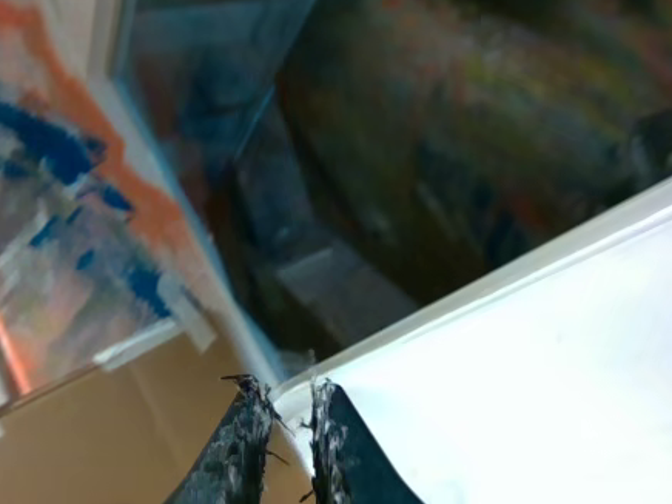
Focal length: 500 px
Operator: Which is the far one, point (148, 100) or point (13, 225)?
Robot: Point (148, 100).
Operator: Which is the far one, point (481, 356) or point (581, 22)?
Robot: Point (581, 22).
Operator: Which is the far one, point (353, 190) or point (202, 207)?
Robot: Point (353, 190).
Operator: Depth estimate for point (449, 318), please.
Robot: 0.65 m.
